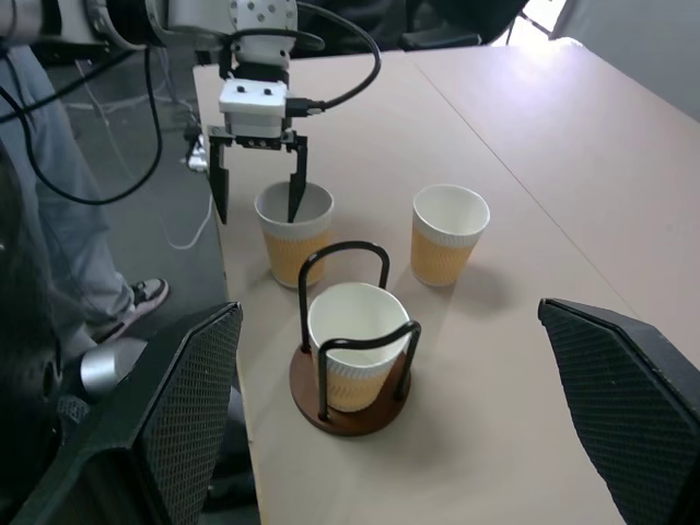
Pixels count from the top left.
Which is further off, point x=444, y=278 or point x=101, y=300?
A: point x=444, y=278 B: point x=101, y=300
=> B
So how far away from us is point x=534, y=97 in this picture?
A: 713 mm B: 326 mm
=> A
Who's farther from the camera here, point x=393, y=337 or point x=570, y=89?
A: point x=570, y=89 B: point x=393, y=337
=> A
